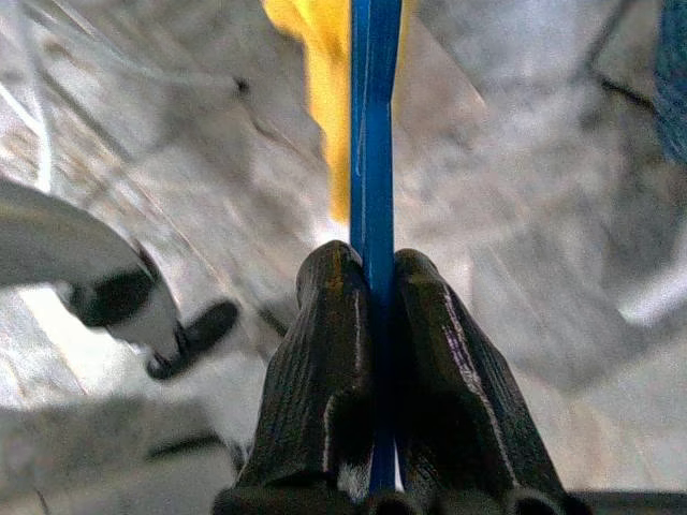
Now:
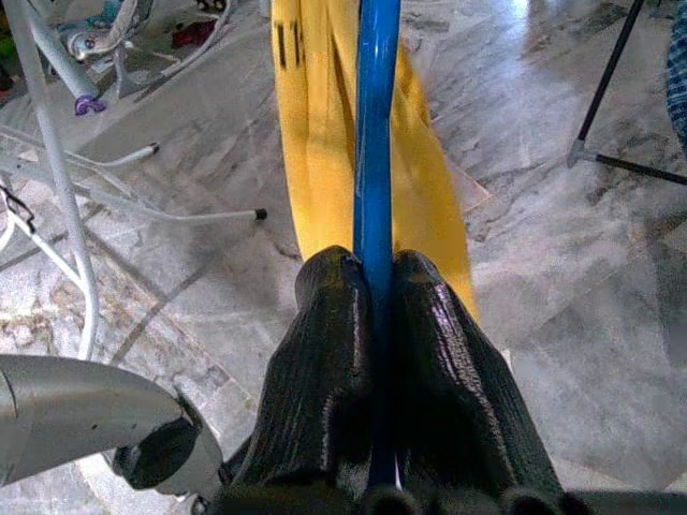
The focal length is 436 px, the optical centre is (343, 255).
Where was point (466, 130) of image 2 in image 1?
[473, 27]
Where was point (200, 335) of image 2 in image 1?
[165, 203]
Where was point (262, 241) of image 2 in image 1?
[239, 115]
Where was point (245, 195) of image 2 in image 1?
[226, 62]
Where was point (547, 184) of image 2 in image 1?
[544, 100]
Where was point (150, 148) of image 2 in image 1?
out of view
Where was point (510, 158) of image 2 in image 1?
[513, 67]
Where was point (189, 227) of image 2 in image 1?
[161, 89]
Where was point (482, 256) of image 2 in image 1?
[465, 165]
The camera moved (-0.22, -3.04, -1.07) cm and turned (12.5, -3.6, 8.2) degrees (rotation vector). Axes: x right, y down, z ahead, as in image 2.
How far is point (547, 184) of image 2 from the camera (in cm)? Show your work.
Match in image 1: (544, 100)
Lens distortion: small
Corrected for the turn = (544, 100) rotated by (-12.5, 3.6, -8.2) degrees = (548, 170)
Disparity in y = 170 - 184 = -14 px
Pixels from centre = 170 - 255 = -85 px
Depth = (focal length * move down - pixels from centre * move ahead) / disparity = (436 * (-3.04) - (-85) * (-1.07)) / (-14) = (-1325.44 - 90.95) / (-14) = -1416.39 / (-14) = 101.2 cm
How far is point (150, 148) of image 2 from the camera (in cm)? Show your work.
Match in image 1: out of view, so can't triangulate
Estimated depth: about 125.2 cm
